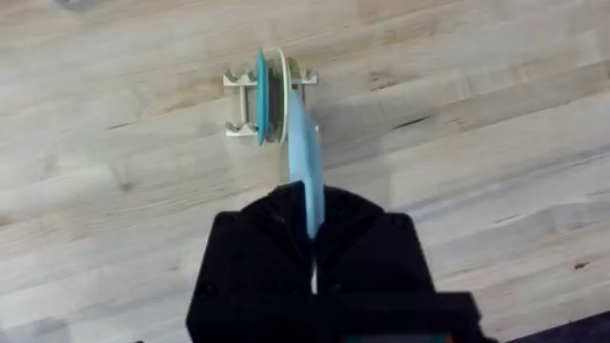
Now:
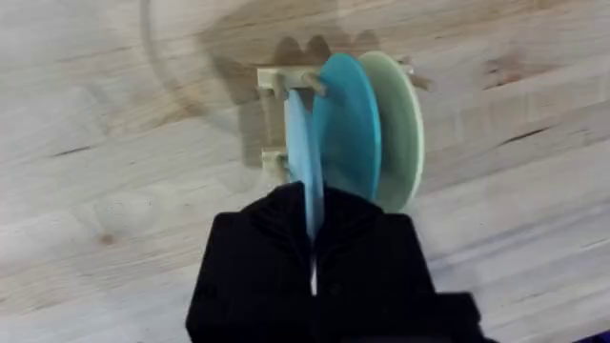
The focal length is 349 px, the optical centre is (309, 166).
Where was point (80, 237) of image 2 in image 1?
[111, 185]
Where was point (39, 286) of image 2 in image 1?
[79, 221]
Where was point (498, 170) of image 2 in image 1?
[397, 148]
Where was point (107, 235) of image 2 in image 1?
[127, 184]
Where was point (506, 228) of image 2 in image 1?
[418, 198]
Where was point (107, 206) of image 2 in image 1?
[131, 163]
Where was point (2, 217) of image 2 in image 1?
[70, 167]
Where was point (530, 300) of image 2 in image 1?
[462, 275]
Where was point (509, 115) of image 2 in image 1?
[394, 108]
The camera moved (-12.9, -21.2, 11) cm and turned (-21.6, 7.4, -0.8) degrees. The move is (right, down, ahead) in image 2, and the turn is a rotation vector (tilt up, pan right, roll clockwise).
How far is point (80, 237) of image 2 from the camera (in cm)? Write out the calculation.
In image 1: (111, 185)
Lens distortion: small
Without the rotation = (111, 185) rotated by (21.6, -7.4, 0.8) degrees = (33, 41)
Disparity in y = 41 - 237 = -196 px
Pixels from centre = 41 - 166 = -125 px
Depth = (focal length × move down - pixels from centre × move ahead) / disparity = (349 × (-21.2) - (-125) × 11) / (-196) = (-7398.8 - (-1375)) / (-196) = -6023.8 / (-196) = 30.7 cm
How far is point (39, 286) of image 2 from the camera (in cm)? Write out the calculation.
In image 1: (79, 221)
Lens distortion: small
Without the rotation = (79, 221) rotated by (21.6, -7.4, 0.8) degrees = (4, 82)
Disparity in y = 82 - 286 = -204 px
Pixels from centre = 82 - 166 = -84 px
Depth = (focal length × move down - pixels from centre × move ahead) / disparity = (349 × (-21.2) - (-84) × 11) / (-204) = (-7398.8 - (-924)) / (-204) = -6474.8 / (-204) = 31.7 cm
